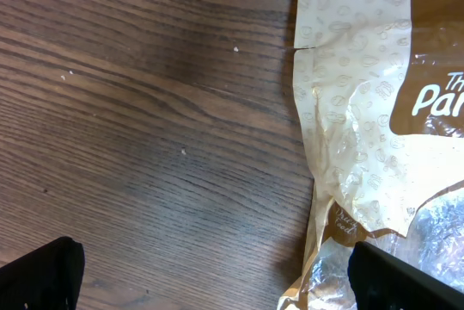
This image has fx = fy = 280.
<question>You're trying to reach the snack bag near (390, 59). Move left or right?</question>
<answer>Right</answer>
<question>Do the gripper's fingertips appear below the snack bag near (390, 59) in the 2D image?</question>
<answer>Yes</answer>
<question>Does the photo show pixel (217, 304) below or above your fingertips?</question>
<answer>Below</answer>
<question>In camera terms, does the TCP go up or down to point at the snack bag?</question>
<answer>Up</answer>
